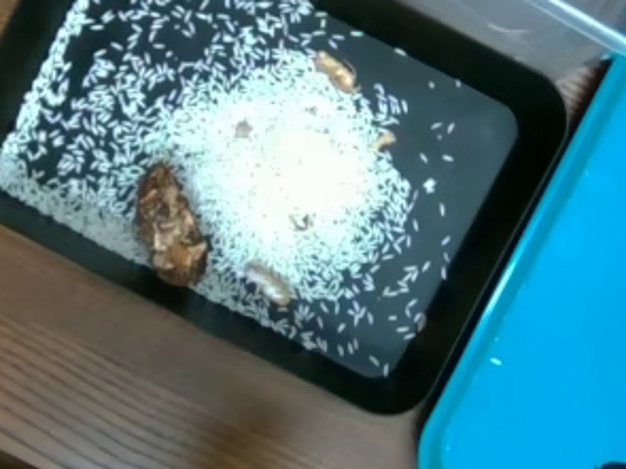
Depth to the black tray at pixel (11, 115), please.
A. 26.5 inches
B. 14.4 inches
B.
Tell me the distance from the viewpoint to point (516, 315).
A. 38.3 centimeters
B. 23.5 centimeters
A.
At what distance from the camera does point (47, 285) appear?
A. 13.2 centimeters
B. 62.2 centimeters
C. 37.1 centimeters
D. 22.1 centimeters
C.
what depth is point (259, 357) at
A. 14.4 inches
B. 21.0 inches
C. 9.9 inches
A.
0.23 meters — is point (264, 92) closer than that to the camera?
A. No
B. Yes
A.
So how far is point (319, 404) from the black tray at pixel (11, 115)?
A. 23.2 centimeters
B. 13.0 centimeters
A.
